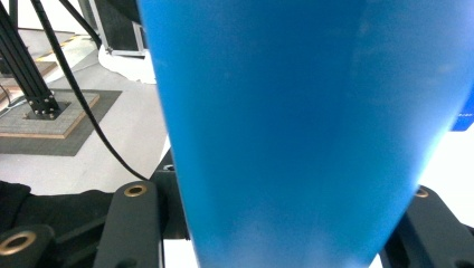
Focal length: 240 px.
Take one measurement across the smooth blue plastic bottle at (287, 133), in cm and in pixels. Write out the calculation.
True size ≈ 5.3 cm
Edge pixels: (170, 133), (442, 133)
Size in pixels = 442 - 170 = 272 px
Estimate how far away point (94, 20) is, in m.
2.021
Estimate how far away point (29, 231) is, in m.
0.061
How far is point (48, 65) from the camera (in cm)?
190.1
